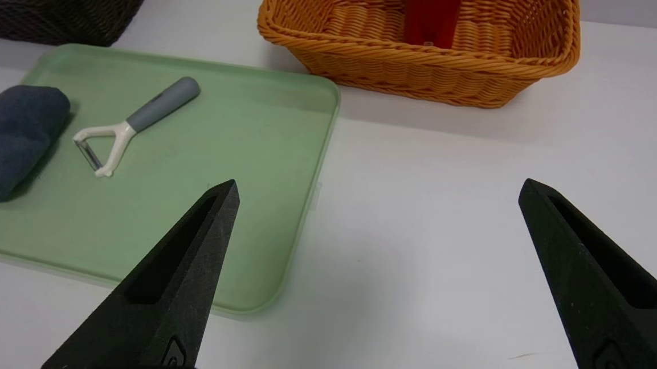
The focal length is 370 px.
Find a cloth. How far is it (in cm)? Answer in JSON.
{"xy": [22, 117], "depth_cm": 36.4}
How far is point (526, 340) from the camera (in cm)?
29.0
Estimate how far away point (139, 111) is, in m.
0.393
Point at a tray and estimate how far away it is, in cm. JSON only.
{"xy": [83, 224], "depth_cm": 35.5}
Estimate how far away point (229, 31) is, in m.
0.479
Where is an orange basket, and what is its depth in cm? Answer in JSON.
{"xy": [516, 44], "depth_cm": 41.6}
